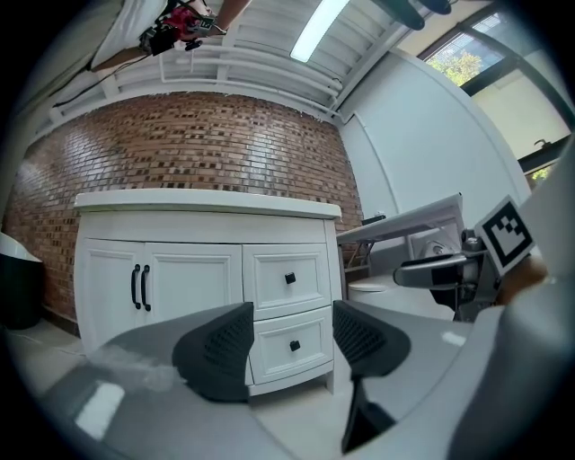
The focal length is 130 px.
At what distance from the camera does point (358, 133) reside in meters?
1.258

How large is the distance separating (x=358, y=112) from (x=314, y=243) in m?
1.797

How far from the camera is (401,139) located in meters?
0.856

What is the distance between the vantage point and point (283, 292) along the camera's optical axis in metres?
0.390

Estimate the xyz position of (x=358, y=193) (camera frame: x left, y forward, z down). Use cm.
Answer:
(-73.1, 131.6, -39.5)

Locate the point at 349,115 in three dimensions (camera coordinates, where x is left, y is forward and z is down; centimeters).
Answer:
(-75.0, 132.6, -146.5)

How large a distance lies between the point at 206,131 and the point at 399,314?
1.463m

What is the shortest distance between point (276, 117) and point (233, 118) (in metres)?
0.460

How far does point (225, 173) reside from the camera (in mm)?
890

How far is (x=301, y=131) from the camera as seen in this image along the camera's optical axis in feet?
4.151

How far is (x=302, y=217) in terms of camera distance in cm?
47.2

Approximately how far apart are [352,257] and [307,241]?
1.975 ft

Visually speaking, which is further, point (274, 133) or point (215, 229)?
point (274, 133)

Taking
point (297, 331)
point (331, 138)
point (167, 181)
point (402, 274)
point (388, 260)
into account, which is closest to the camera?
point (402, 274)

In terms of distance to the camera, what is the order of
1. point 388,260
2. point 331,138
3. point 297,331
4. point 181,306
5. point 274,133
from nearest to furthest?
point 181,306 → point 297,331 → point 388,260 → point 274,133 → point 331,138

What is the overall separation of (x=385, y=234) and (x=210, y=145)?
137.6 cm

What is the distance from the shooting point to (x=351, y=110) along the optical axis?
128.4 cm

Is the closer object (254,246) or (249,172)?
(254,246)

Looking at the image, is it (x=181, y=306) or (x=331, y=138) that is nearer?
(x=181, y=306)

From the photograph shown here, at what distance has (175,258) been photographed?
30.3cm

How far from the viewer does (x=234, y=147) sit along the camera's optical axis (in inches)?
37.82

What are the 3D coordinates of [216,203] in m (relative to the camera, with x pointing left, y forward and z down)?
(0.200, 0.344, -0.076)

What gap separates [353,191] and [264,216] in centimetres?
119.4
